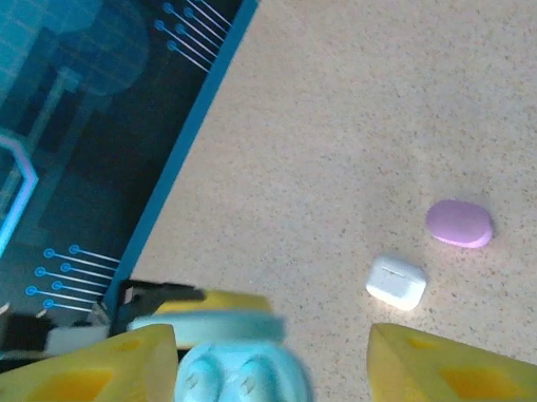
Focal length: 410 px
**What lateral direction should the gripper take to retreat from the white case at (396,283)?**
Left.

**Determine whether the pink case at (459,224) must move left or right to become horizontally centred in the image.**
Left.

